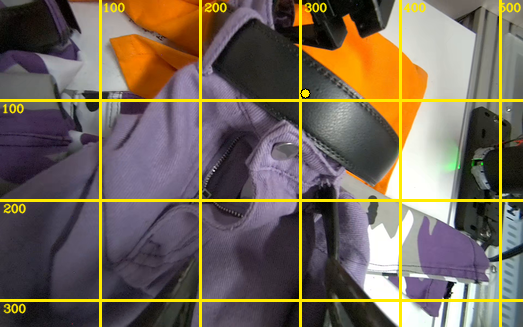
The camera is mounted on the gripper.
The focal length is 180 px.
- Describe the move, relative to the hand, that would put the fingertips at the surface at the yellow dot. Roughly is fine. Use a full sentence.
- In gripper coordinates, the offset from the fingertips to the surface at the yellow dot is 2 cm right, 8 cm up and 2 cm forward.
